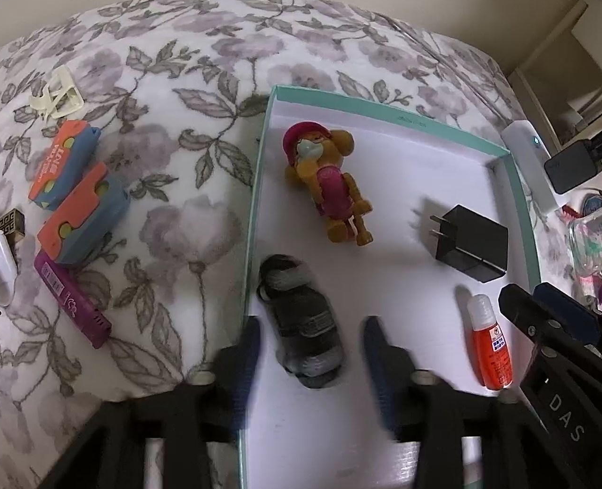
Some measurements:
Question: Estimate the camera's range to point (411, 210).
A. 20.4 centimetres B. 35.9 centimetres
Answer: A. 20.4 centimetres

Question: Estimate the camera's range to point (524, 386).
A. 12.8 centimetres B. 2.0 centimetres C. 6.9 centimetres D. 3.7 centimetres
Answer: C. 6.9 centimetres

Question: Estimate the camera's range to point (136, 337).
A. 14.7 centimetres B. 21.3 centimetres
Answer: A. 14.7 centimetres

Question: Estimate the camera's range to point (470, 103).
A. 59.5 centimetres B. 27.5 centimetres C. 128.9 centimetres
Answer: B. 27.5 centimetres

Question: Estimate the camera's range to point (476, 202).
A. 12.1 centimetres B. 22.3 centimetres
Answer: B. 22.3 centimetres

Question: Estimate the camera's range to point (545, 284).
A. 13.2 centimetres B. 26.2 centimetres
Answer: A. 13.2 centimetres

